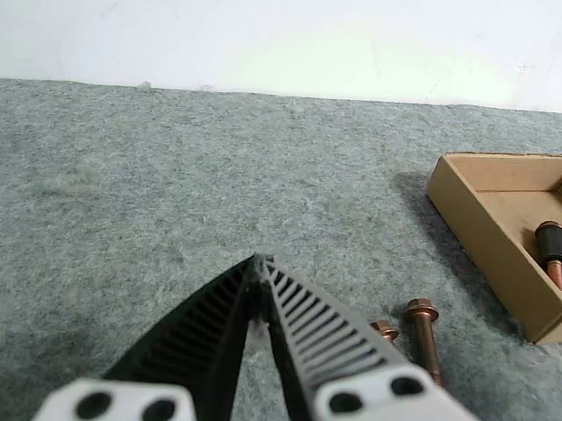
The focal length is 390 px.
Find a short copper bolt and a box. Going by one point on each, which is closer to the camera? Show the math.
Short copper bolt: pixel (385, 324), depth ≈ 23.3 cm
Box: pixel (493, 197), depth ≈ 36.7 cm
Depths: 23.3 < 36.7
Closer: short copper bolt
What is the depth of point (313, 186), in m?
0.345
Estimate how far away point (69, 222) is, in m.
0.274
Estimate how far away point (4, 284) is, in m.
0.231
